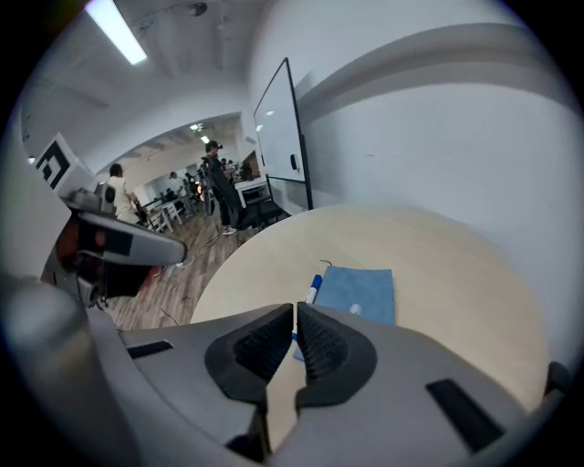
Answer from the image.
Prompt: Is point column 302, row 157 more distant from the camera than 200cm? Write 1 for yes and 0 for no.
Response: 0

Prompt: By what amount is point column 307, row 162 deeper than point column 414, row 223?
Response: around 48.4cm

Prompt: I want to know how far the notebook at column 360, row 293 is from the camera.
Response: around 25.7cm

Prompt: Depth estimate for point column 187, row 286, please.
Response: around 148.2cm

